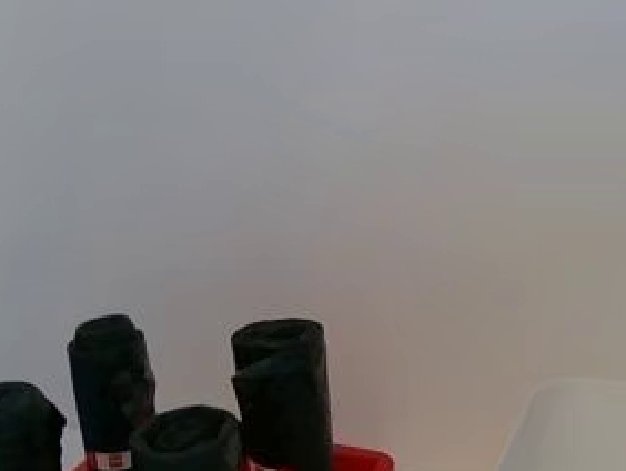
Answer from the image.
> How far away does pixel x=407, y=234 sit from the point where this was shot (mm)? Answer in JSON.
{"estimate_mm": 560}
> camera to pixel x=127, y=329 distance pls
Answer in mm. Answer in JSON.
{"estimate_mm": 462}
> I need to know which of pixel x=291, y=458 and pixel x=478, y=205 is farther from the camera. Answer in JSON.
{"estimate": "pixel x=478, y=205"}
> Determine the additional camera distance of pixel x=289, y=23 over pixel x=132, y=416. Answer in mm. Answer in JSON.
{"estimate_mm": 96}
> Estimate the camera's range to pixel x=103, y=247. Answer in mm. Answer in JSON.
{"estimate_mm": 641}
